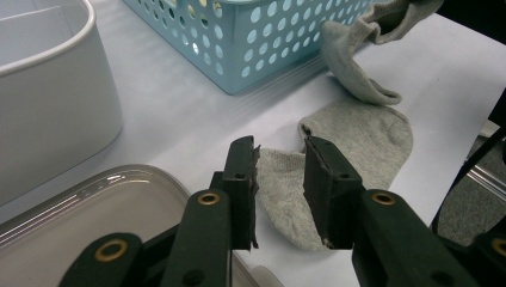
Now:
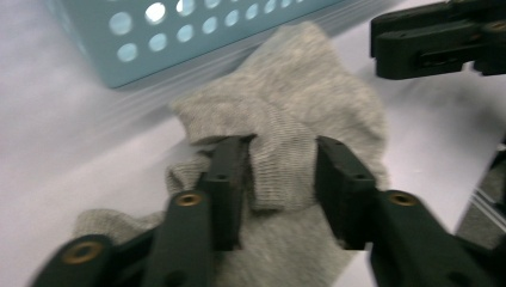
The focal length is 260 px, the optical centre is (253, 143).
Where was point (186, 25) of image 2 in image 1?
[274, 53]
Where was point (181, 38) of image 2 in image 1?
[270, 61]
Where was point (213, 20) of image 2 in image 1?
[286, 49]
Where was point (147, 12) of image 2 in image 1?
[260, 48]
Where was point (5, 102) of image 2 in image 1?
[177, 106]
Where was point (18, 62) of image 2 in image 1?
[175, 85]
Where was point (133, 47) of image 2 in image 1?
[248, 68]
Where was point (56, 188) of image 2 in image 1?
[219, 149]
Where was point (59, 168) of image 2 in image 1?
[216, 139]
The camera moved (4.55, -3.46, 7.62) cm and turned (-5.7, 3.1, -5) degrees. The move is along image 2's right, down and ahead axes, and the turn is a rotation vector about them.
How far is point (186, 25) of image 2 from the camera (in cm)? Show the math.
Same point in image 1: (274, 53)
Lens distortion: small
With the camera's turn undone = (274, 53) rotated by (5.7, -3.1, 5) degrees = (270, 25)
Shift in x = 270 - 186 = 84 px
Pixels from centre = 270 - 253 = 17 px
Depth = (focal length · move right - pixels from centre · move ahead) / shift = (260 · 4.55 - 17 · 7.62) / 84 = (1183 - 129.54) / 84 = 1053.46 / 84 = 12.5 cm
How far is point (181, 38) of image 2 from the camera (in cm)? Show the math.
Same point in image 1: (270, 61)
Lens distortion: small
With the camera's turn undone = (270, 61) rotated by (5.7, -3.1, 5) degrees = (265, 33)
Shift in x = 265 - 181 = 84 px
Pixels from centre = 265 - 253 = 12 px
Depth = (focal length · move right - pixels from centre · move ahead) / shift = (260 · 4.55 - 12 · 7.62) / 84 = (1183 - 91.44) / 84 = 1091.56 / 84 = 13.0 cm
